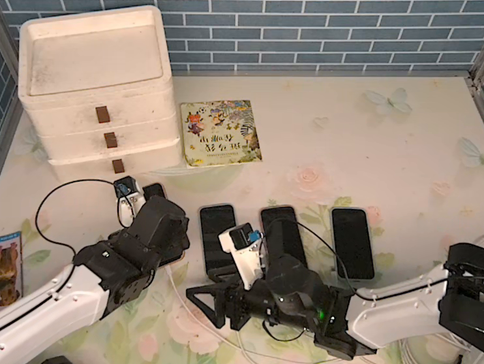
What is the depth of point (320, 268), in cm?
90.7
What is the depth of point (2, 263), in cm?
90.7
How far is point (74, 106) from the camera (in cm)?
86.3
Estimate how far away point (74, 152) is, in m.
0.960
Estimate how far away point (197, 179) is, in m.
1.038
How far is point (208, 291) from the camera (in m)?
0.730
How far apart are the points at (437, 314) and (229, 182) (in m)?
0.585
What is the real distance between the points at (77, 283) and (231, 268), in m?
0.313
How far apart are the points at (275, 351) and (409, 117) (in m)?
0.629
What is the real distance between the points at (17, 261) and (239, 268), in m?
0.457
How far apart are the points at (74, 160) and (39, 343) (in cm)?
50.2
